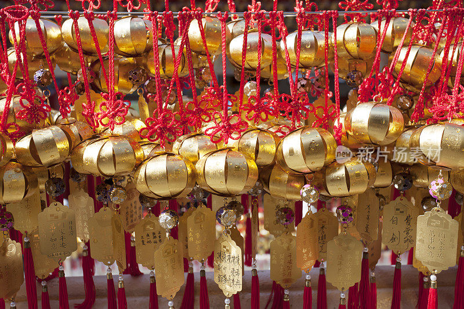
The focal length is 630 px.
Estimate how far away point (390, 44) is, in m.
0.60
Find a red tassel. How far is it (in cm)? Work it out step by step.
Pixel: (29, 276)
Endpoints: (26, 236), (32, 308)
Apparent size = √((32 − 26)² + (308 − 236)²) = 72 px
True size ≈ 7.1 cm
Distance = focal length × true size / apparent size = 630 × 7.1 / 72 = 62.1 cm
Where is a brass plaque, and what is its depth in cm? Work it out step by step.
Pixel: (437, 240)
Endpoints: (435, 208), (437, 272)
Apparent size = √((437 − 435)² + (272 − 208)²) = 64 px
True size ≈ 5.7 cm
Distance = focal length × true size / apparent size = 630 × 5.7 / 64 = 56.1 cm
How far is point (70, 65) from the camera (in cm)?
62.1
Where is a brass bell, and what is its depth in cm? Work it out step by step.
Pixel: (226, 173)
Endpoints: (195, 168), (257, 175)
Apparent size = √((257 − 195)² + (175 − 168)²) = 62 px
True size ≈ 5.3 cm
Distance = focal length × true size / apparent size = 630 × 5.3 / 62 = 53.9 cm
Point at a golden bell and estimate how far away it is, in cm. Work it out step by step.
Pixel: (107, 156)
Endpoints: (71, 159), (142, 153)
Apparent size = √((142 − 71)² + (159 − 153)²) = 71 px
True size ≈ 6.3 cm
Distance = focal length × true size / apparent size = 630 × 6.3 / 71 = 55.9 cm
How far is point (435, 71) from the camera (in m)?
0.58
